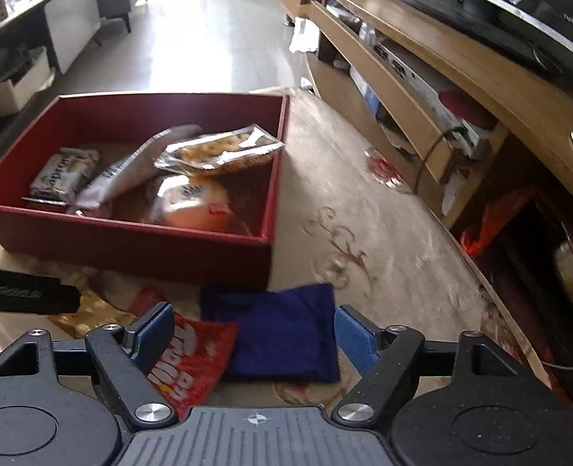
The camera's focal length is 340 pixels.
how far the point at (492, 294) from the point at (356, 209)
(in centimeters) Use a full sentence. distance from the point at (492, 294) to the point at (356, 209) is roughly 15.8 cm
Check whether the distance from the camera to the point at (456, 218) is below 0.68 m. Yep
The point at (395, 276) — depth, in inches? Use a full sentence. The point at (395, 276) sits 11.0 in from the camera.
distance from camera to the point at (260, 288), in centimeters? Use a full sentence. The point at (260, 288) appears at a camera distance of 25.4 cm.
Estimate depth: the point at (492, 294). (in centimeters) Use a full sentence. In this image, the depth of the point at (492, 294) is roughly 28.0 cm.
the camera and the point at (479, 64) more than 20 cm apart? Yep
